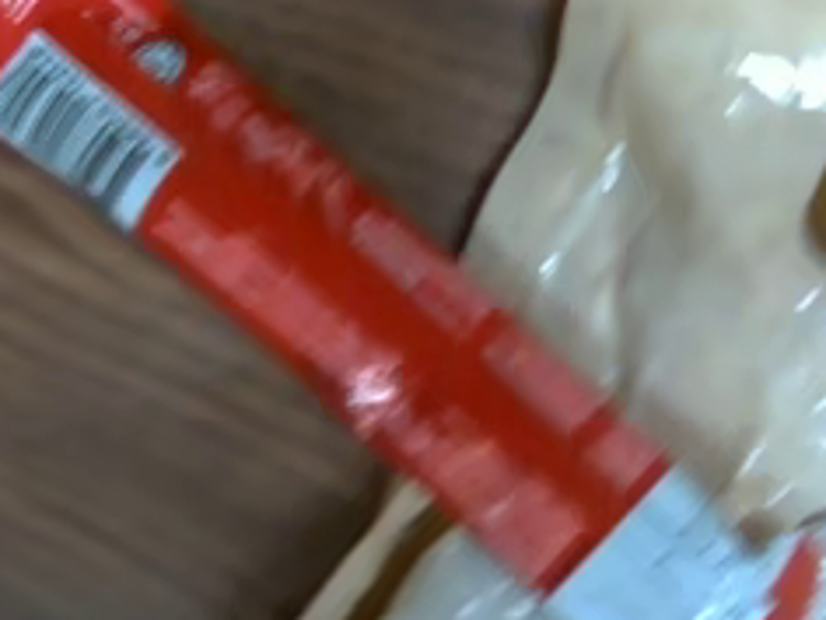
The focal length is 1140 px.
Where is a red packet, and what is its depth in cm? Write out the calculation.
Position in the image: (82, 68)
Opposite edges: (325, 402), (451, 256)
Apparent size = √((451 - 325)² + (402 - 256)²) = 193 px
Actual size ≈ 2.9 cm
Distance = focal length · actual size / apparent size = 1140 · 2.9 / 193 = 17.1 cm
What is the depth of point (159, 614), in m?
0.186
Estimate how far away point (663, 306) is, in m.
0.166
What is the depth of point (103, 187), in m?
0.175
